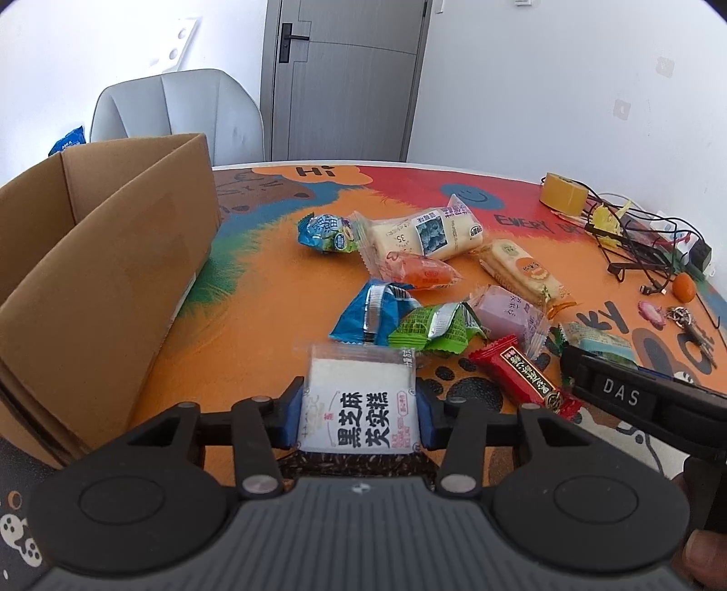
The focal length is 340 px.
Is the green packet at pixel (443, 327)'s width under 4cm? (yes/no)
Yes
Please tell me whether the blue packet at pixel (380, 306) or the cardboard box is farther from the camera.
The blue packet
